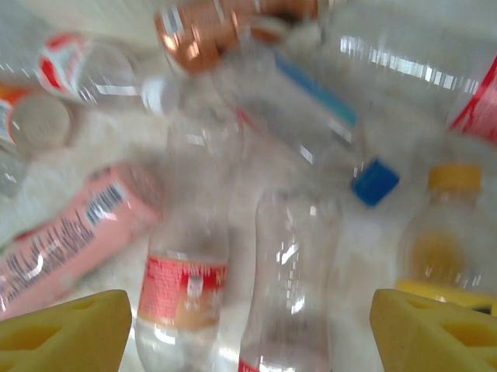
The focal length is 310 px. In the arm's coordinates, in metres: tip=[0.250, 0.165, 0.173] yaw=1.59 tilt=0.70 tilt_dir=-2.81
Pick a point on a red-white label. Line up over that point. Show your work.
Red-white label: at (182, 291)
Where the gripper would land: (299, 273)
Offset right in the image ≈ -0.074 m
Offset up in the image ≈ -0.010 m
Image right, in the arm's axes = (cos(yaw), sin(yaw)) = (cos(1.59), sin(1.59)) = (-0.019, 1.000)
Image up, in the arm's axes = (-sin(yaw), cos(yaw)) = (-1.000, -0.019)
Move = offset right * image right + offset up * image up = -0.074 * (-0.019, 1.000) + (-0.010) * (-1.000, -0.019) = (0.011, -0.074) m
New position = tip + move = (0.250, 0.165) + (0.011, -0.074) = (0.261, 0.091) m
Length of the move = sqrt(0.011^2 + (-0.074)^2) = 0.075 m
Lined up before moving (within 0.02 m)? 0.075 >= 0.02, so no
